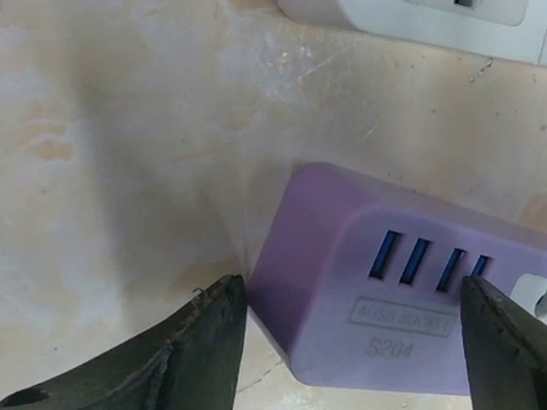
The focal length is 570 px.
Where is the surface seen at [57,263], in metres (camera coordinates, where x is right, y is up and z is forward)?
(-0.048, -0.013, 0.136)

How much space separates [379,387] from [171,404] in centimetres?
6.8

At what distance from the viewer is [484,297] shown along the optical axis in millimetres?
122

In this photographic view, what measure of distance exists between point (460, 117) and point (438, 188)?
2.2 cm

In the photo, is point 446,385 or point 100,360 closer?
point 100,360

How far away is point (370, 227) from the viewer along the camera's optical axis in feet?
0.41

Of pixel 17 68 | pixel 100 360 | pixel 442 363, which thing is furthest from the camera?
pixel 442 363

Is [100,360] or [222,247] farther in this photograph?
[222,247]

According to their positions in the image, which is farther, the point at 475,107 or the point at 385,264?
the point at 475,107

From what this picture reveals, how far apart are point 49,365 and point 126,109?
65 millimetres

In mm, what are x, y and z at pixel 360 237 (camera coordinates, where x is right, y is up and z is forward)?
(20, -7, 125)

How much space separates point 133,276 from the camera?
0.471ft

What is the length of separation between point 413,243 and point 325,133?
3.8 cm

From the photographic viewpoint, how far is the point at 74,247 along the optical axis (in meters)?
0.14

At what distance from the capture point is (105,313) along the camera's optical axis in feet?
0.47

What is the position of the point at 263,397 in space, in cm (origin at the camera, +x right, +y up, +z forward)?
(-0.3, -5.8, 17.1)

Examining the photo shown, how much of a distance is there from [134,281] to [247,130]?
4.6 centimetres

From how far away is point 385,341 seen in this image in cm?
13.7

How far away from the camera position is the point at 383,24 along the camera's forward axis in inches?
4.33

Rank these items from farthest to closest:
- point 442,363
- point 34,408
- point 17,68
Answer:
point 442,363 → point 17,68 → point 34,408

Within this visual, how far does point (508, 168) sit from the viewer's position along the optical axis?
17.4cm

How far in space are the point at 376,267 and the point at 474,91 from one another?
0.214 ft

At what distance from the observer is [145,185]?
0.449 ft
